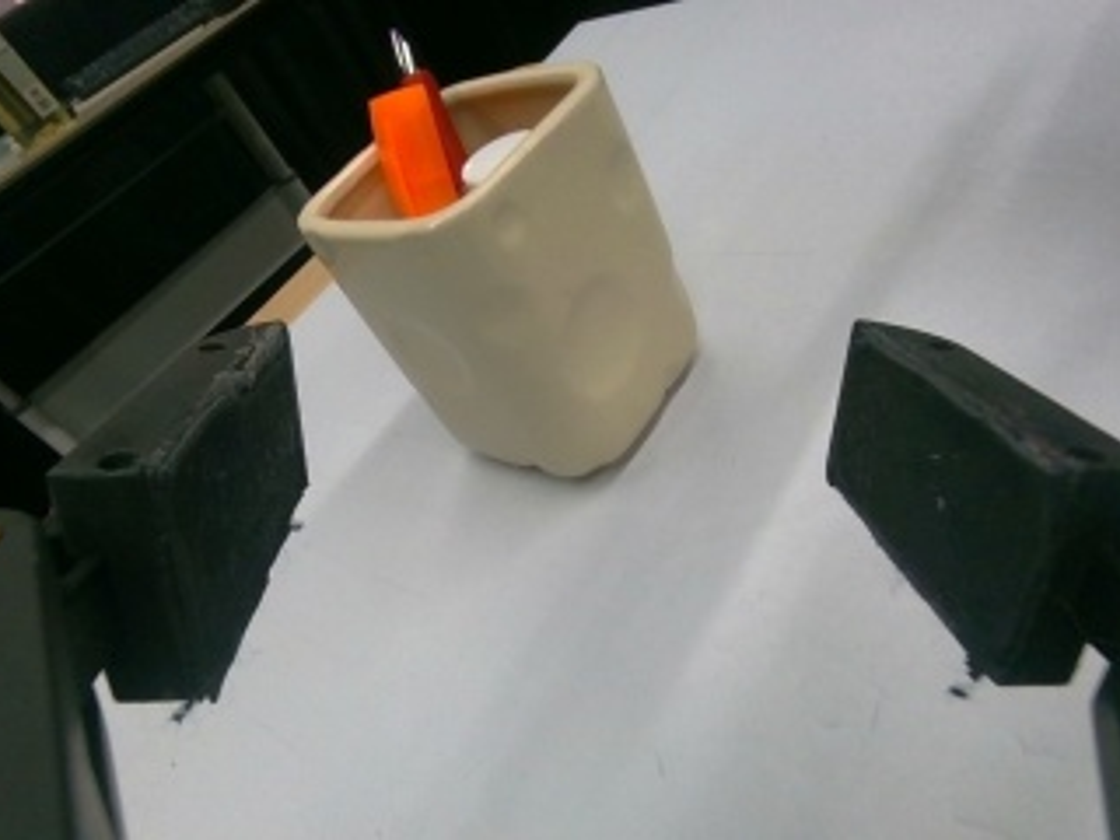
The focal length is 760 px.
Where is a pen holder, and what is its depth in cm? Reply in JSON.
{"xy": [516, 292], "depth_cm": 20.2}
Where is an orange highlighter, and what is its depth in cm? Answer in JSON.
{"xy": [418, 141], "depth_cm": 23.1}
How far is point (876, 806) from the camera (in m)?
0.158
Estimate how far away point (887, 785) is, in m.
0.160
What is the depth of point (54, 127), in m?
1.106
